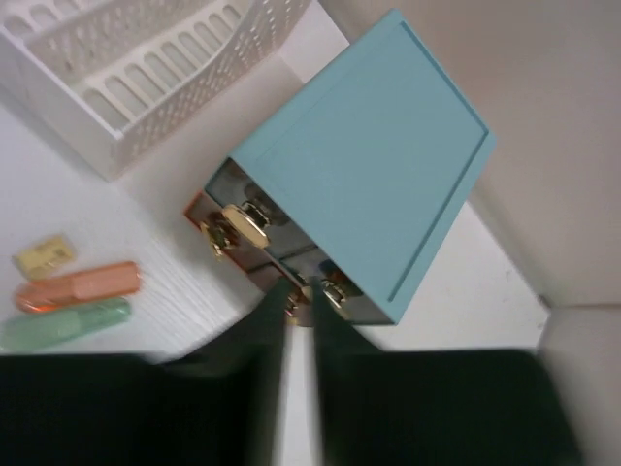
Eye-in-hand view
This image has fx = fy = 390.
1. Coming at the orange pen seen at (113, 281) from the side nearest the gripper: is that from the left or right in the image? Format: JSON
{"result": "right"}
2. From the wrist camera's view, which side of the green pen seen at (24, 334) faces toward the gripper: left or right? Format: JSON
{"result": "right"}
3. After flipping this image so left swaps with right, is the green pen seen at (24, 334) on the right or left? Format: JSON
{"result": "right"}
